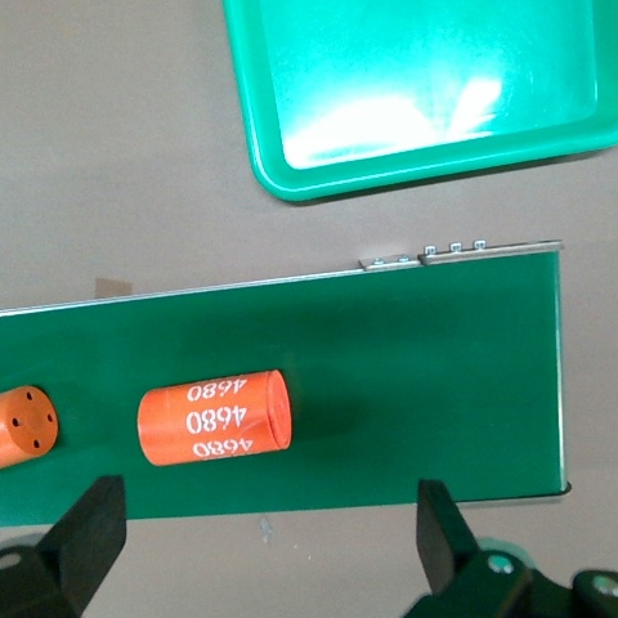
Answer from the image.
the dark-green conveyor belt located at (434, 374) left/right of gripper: right
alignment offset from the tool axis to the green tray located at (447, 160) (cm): right 10, up 14
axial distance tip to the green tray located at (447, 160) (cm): 18
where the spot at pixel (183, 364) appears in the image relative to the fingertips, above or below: above
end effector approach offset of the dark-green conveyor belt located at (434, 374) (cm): 14
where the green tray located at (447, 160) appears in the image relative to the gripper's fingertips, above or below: above
